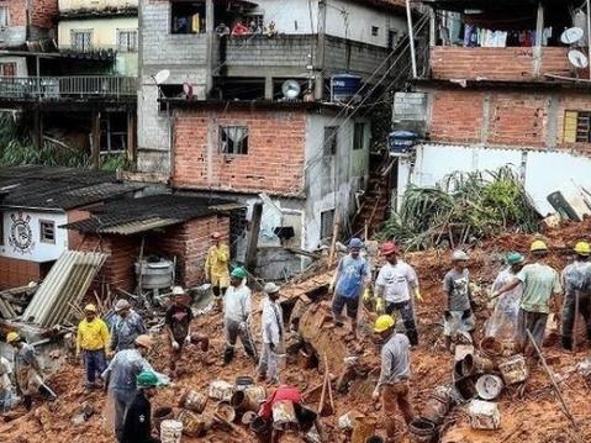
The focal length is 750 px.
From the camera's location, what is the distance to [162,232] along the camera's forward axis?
21.8 m

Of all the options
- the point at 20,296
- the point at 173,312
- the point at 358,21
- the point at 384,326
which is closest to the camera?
the point at 384,326

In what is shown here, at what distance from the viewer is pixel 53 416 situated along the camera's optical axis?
13.4m

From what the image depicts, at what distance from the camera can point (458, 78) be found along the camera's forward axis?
858 inches

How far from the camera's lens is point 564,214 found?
19754mm

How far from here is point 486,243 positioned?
1829 cm

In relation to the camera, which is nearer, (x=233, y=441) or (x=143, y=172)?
(x=233, y=441)

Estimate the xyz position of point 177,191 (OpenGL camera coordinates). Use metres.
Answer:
(-3.95, 1.00, -25.90)

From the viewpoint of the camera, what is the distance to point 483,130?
2147 centimetres

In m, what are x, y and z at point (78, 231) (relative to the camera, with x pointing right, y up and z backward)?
(-5.74, -0.26, -20.74)

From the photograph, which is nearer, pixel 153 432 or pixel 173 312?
pixel 153 432

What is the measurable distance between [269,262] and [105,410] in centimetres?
1127

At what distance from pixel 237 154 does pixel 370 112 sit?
5254 mm

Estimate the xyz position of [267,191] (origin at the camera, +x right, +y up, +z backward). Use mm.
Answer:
(-873, 944, -24070)

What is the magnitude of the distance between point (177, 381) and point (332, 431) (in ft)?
13.9

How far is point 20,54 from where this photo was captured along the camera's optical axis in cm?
3206

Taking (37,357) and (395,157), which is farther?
(395,157)

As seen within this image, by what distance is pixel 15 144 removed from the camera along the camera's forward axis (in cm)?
3259

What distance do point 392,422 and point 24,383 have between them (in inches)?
360

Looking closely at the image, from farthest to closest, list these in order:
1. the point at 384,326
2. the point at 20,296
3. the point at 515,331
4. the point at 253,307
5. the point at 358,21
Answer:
the point at 358,21
the point at 20,296
the point at 253,307
the point at 515,331
the point at 384,326

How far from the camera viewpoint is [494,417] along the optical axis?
359 inches

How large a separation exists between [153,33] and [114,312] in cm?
1416

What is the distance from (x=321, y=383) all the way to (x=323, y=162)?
1283 cm
